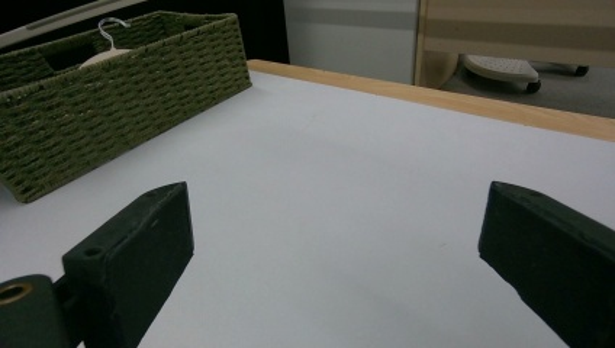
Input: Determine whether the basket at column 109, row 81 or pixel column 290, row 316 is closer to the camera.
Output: pixel column 290, row 316
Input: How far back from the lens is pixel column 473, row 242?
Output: 25.2 cm
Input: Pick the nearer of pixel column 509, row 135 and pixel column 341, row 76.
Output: pixel column 509, row 135
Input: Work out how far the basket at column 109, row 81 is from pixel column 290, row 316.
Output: 36.8 cm
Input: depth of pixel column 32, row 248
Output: 31.1 cm
